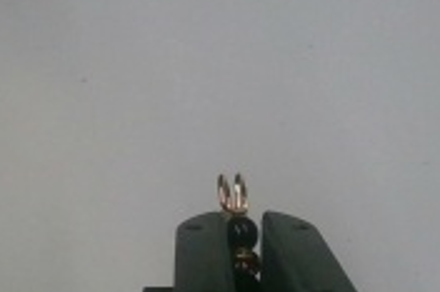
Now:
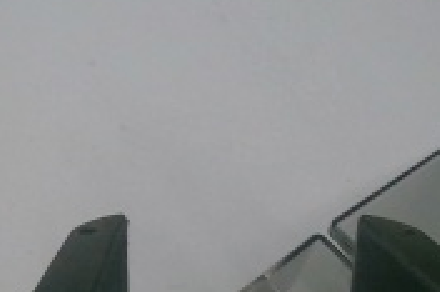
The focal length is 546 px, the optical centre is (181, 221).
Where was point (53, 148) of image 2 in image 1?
[369, 261]
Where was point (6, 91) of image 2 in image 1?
[324, 169]
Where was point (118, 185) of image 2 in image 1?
out of view
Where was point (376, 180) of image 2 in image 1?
out of view
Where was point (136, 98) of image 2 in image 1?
out of view
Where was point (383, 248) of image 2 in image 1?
on the gripper
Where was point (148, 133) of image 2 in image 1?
out of view
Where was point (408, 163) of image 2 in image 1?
out of view
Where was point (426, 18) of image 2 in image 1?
out of view
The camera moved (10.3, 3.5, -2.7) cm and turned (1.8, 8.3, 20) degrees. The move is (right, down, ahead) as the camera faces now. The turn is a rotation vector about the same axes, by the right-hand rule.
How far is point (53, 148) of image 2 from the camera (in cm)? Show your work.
Same point in image 1: (369, 261)
Lens distortion: small
With the camera's turn undone = (369, 261) rotated by (-1.8, -8.3, -20) degrees = (291, 225)
Shift in x = 291 − 53 = 238 px
Pixels from centre = 291 − 181 = 110 px
Depth = (focal length × move right − pixels from centre × move ahead) ÷ shift = (546 × 10.3 − 110 × (-2.7)) ÷ 238 = (5623.8 − (-297)) ÷ 238 = 5920.8 ÷ 238 = 24.9 cm
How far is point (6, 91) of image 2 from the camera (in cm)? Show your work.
Same point in image 1: (324, 169)
Lens distortion: small
With the camera's turn undone = (324, 169) rotated by (-1.8, -8.3, -20) degrees = (221, 156)
Shift in x = 221 − 6 = 215 px
Pixels from centre = 221 − 181 = 40 px
Depth = (focal length × move right − pixels from centre × move ahead) ÷ shift = (546 × 10.3 − 40 × (-2.7)) ÷ 215 = (5623.8 − (-108)) ÷ 215 = 5731.8 ÷ 215 = 26.7 cm
